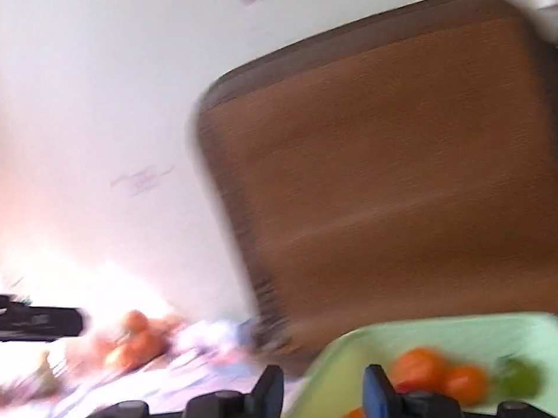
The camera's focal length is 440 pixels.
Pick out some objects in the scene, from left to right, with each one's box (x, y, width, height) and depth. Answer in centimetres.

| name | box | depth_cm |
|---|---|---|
| orange fruit | [105, 344, 36, 28] | 48.6 |
| orange fruit | [122, 310, 27, 25] | 52.3 |
| orange fruit | [127, 330, 37, 34] | 51.3 |
| orange fruit | [389, 347, 59, 45] | 30.5 |
| orange fruit | [441, 364, 48, 43] | 28.6 |
| green fruit | [495, 356, 50, 44] | 28.4 |

